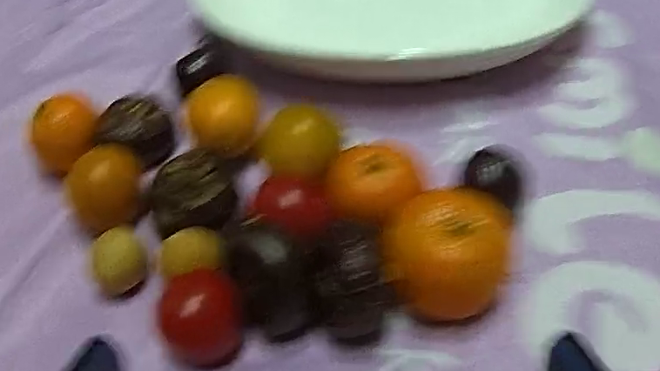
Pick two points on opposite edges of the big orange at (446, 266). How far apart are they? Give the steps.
Physical size ≈ 4.5 cm
Endpoints: (446, 189), (446, 321)
Size in pixels = 321 − 189 = 132 px
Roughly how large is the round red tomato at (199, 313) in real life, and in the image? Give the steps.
Physical size ≈ 3.3 cm
Endpoints: (199, 269), (199, 366)
Size in pixels = 366 − 269 = 97 px
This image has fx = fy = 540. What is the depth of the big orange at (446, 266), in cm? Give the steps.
Depth = focal length × physical size / size in pixels = 540 × 4.5 / 132 = 18.4 cm
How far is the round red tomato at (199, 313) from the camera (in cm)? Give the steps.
Depth = focal length × physical size / size in pixels = 540 × 3.3 / 97 = 18.4 cm
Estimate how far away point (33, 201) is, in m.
0.242
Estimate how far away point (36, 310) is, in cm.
19.5
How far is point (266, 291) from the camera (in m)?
0.169
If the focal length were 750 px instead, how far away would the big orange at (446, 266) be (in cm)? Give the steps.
Depth = focal length × physical size / size in pixels = 750 × 4.5 / 132 = 25.6 cm
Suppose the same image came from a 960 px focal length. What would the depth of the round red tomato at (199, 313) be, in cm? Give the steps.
Depth = focal length × physical size / size in pixels = 960 × 3.3 / 97 = 32.7 cm
